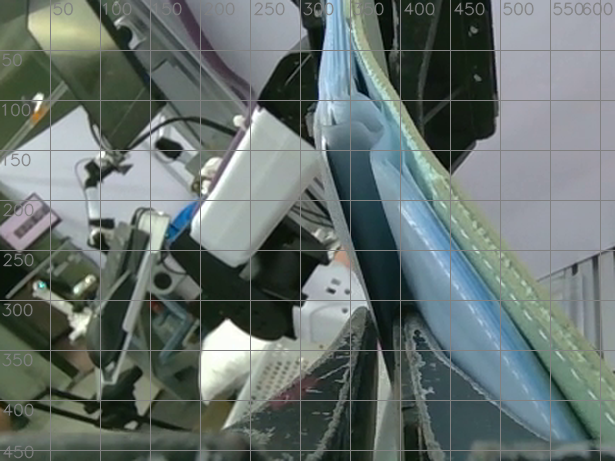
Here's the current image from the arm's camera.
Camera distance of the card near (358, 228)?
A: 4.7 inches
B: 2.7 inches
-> A
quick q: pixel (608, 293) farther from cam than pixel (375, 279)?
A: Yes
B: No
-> A
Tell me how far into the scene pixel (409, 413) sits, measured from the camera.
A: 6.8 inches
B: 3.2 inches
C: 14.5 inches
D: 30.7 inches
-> B
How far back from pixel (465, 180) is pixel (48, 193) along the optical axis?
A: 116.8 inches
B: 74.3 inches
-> A
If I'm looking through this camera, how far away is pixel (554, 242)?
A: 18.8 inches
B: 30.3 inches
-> B
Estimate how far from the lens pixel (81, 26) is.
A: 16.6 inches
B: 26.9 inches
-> B
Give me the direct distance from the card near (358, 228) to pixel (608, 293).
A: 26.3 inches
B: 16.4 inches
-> A
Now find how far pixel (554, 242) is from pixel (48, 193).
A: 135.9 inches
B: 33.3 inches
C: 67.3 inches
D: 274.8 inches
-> A
